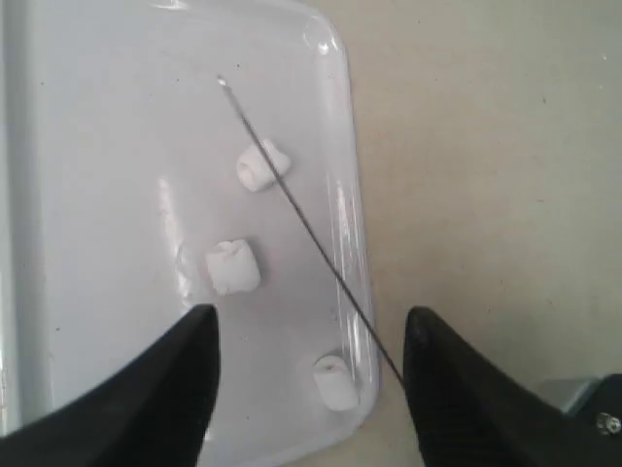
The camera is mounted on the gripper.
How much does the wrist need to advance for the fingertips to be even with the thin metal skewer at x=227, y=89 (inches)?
7.0 inches
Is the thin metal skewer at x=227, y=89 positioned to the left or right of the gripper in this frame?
left
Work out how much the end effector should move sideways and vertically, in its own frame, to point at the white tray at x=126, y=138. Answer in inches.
3.6 inches left and 0.9 inches up
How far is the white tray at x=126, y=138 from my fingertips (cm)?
16.2 centimeters
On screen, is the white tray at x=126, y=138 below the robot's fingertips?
no
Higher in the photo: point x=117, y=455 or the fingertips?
the fingertips
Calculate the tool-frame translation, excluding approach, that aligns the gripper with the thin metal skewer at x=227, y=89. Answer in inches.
1.9 inches left and 1.6 inches up
